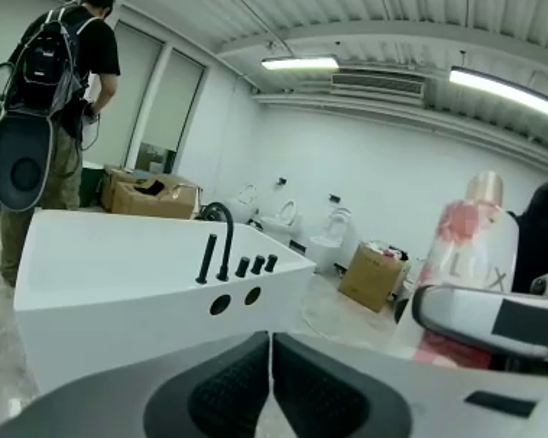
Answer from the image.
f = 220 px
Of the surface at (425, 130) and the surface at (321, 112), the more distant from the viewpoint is the surface at (321, 112).
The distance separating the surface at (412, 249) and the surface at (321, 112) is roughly 2.90 m.
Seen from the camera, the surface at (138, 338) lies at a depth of 0.61 m.
